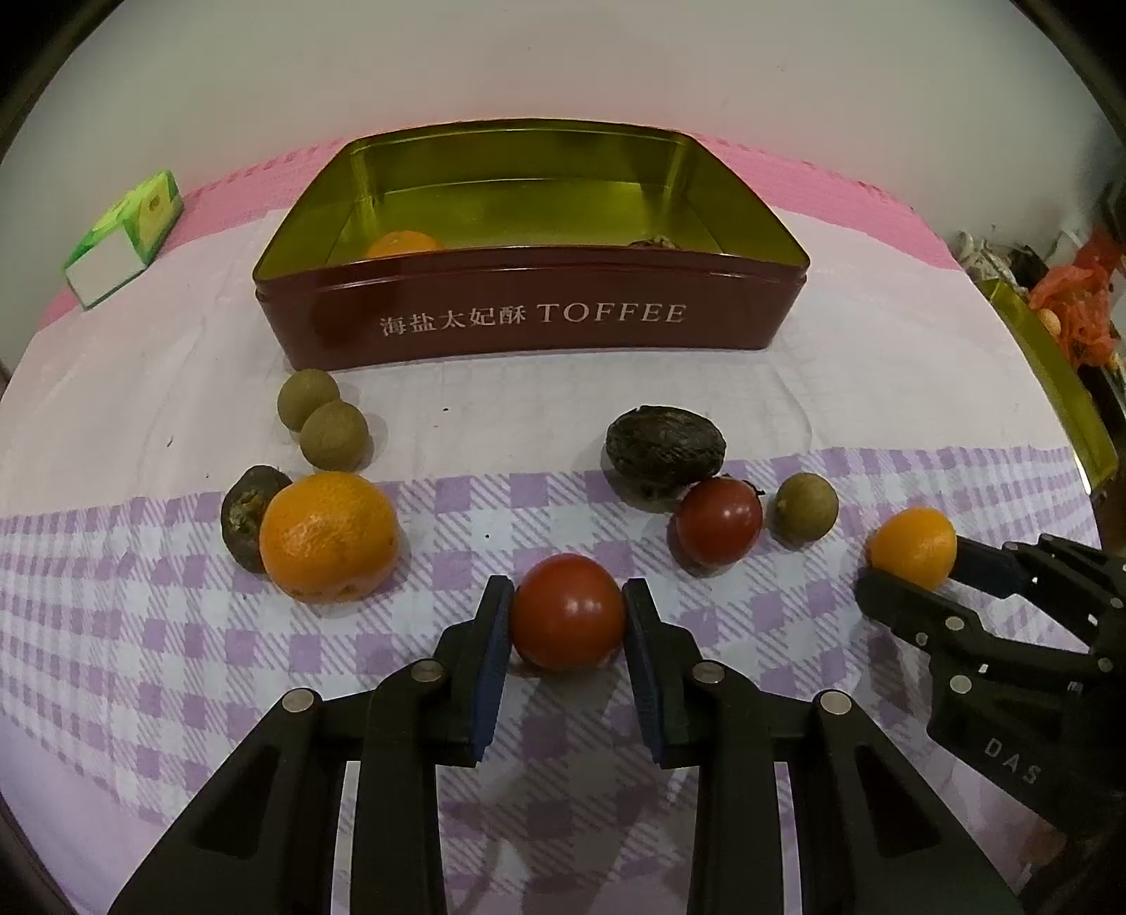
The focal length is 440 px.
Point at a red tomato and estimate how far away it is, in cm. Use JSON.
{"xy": [568, 611], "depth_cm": 10.2}
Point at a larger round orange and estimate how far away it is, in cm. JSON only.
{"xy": [330, 528], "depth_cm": 9.6}
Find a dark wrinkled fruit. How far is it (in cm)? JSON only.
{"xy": [244, 506], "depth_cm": 11.1}
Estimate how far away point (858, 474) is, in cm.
16.0
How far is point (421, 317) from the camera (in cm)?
14.9
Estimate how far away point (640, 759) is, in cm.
10.7
